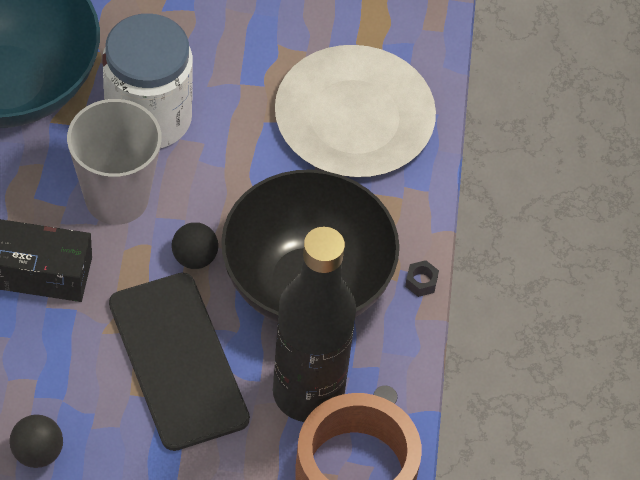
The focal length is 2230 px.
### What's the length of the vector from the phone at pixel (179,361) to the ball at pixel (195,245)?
0.10 metres or so.

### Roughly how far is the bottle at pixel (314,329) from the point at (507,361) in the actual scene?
I get 0.91 metres.

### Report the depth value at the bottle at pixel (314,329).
1.71 metres.

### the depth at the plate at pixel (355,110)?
2.00 metres, roughly.

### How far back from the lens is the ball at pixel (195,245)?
Estimated at 1.88 metres.

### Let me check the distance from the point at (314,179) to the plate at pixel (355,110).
roughly 0.12 metres

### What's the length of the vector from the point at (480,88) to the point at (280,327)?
~1.11 metres

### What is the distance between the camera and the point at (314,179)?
I'd estimate 1.90 metres.

